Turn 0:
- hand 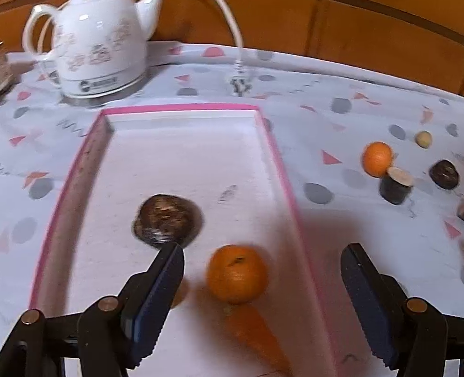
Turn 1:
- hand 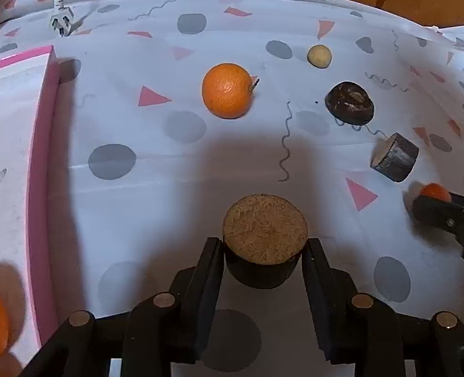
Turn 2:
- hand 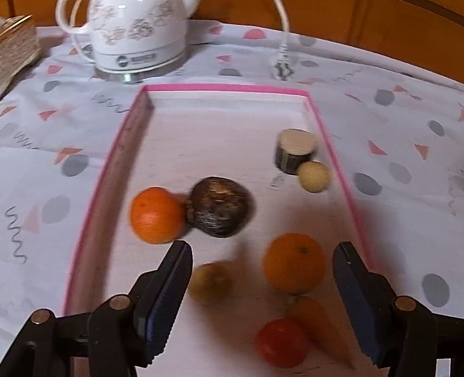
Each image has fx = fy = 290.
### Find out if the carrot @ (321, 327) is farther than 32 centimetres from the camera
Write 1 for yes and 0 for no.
0

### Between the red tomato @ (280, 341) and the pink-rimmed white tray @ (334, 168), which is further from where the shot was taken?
the pink-rimmed white tray

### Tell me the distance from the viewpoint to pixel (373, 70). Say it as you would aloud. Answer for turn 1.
thirty-one centimetres

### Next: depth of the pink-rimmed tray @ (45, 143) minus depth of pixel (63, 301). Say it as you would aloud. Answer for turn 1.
four centimetres

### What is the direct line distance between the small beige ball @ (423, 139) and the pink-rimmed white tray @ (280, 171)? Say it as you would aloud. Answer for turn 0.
twenty-seven centimetres

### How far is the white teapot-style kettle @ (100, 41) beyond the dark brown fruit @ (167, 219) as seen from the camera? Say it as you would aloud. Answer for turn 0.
eleven centimetres

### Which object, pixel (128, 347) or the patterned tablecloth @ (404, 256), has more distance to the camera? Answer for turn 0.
the patterned tablecloth @ (404, 256)

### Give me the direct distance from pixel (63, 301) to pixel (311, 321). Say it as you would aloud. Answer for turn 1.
twelve centimetres

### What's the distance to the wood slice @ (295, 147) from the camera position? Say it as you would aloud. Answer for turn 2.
twenty-four centimetres

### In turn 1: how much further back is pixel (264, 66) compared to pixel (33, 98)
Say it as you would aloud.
eight centimetres

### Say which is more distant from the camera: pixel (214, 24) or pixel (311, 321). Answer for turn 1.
pixel (214, 24)

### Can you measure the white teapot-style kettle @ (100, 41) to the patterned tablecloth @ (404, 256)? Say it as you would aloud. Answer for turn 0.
forty-three centimetres

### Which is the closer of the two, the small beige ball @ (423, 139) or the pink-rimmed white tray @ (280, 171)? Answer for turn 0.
the pink-rimmed white tray

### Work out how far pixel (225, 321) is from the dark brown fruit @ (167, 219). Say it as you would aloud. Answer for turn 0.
eight centimetres

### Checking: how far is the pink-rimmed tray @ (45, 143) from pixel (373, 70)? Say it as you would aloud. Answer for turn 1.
thirty-six centimetres

